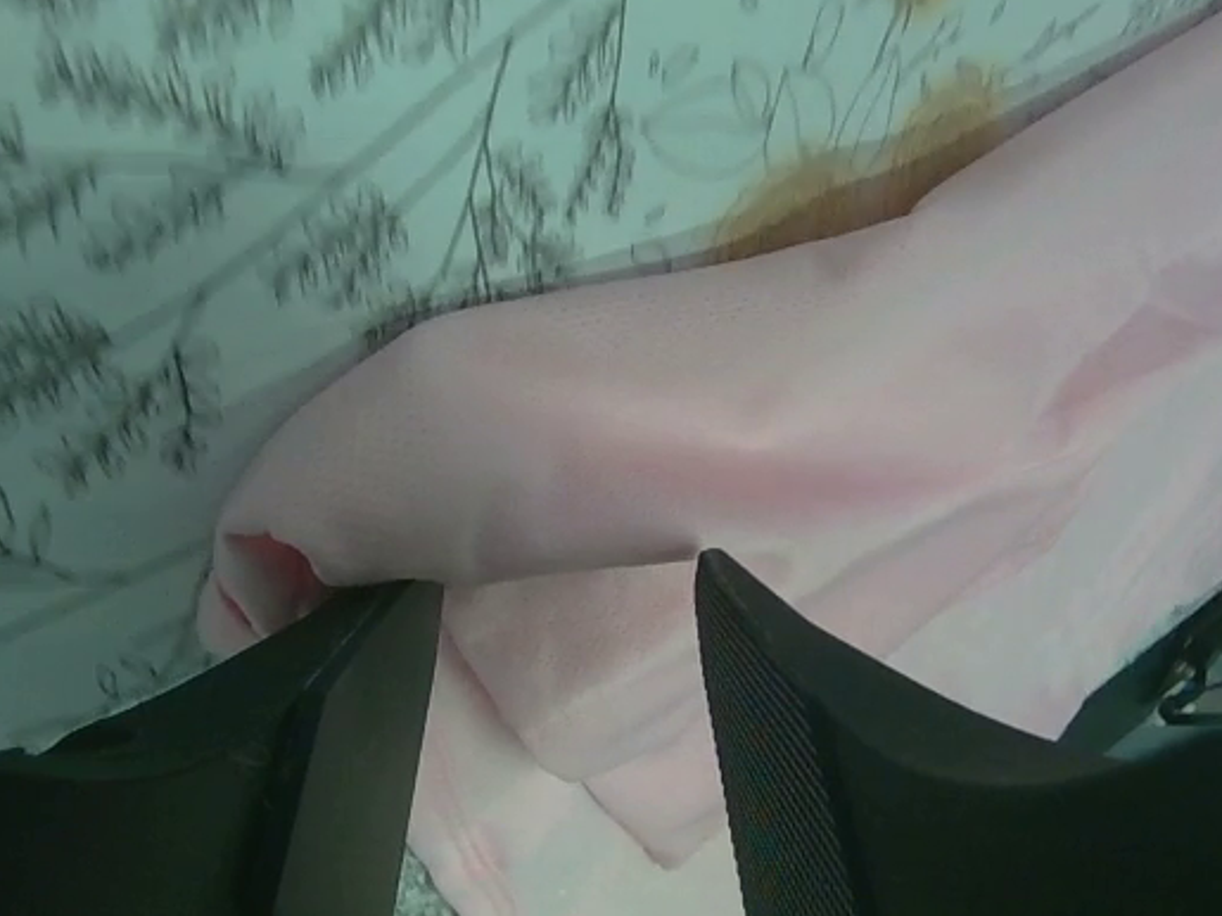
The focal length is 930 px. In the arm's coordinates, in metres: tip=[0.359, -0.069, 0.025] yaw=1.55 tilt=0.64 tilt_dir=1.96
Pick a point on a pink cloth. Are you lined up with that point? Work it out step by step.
Pink cloth: at (995, 425)
Going straight down, the gripper lands at: (558, 564)
Gap right in the image ~ 0.119 m
Gap up in the image ~ -0.019 m (measured in the arm's xy plane; from this camera angle, the point appears above the landing spot)
Image right, in the arm's axes = (cos(yaw), sin(yaw)) = (cos(1.55), sin(1.55)) = (0.021, 1.000)
Image up, in the arm's axes = (-sin(yaw), cos(yaw)) = (-1.000, 0.021)
Move = gap right * image right + gap up * image up = 0.119 * (0.021, 1.000) + (-0.019) * (-1.000, 0.021) = (0.021, 0.119) m
Goal = tip + move = (0.359, -0.069) + (0.021, 0.119) = (0.380, 0.050) m
Length of the move = sqrt(0.021**2 + 0.119**2) = 0.121 m
Lined up (within 0.02 m)? 0.121 >= 0.02, so no
